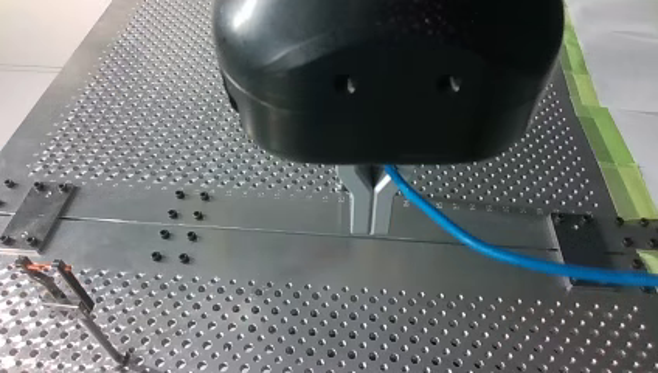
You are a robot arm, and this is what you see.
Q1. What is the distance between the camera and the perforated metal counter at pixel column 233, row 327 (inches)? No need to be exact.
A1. 19 in

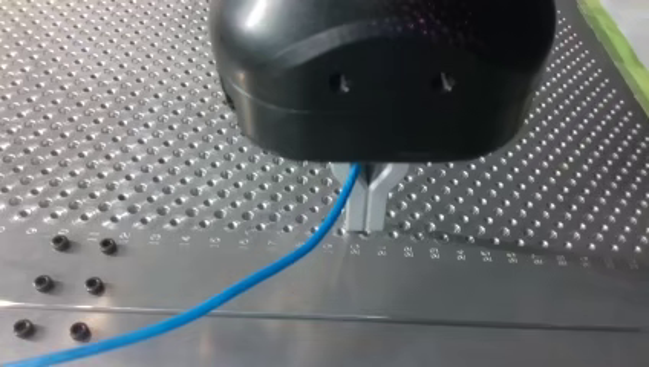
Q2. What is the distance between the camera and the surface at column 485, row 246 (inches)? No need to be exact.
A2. 14 in

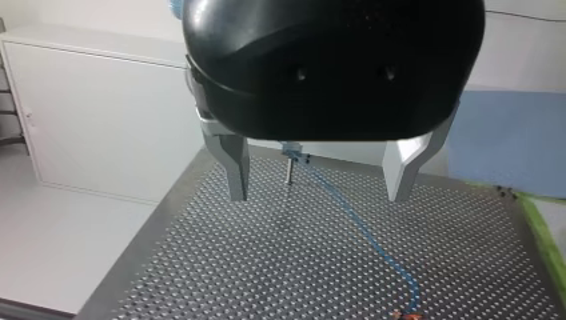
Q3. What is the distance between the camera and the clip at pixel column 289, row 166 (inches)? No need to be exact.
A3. 39 in

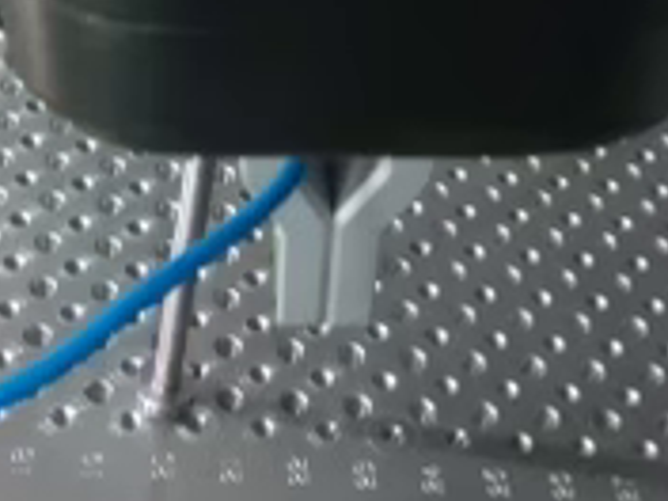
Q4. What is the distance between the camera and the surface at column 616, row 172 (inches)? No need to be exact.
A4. 18 in

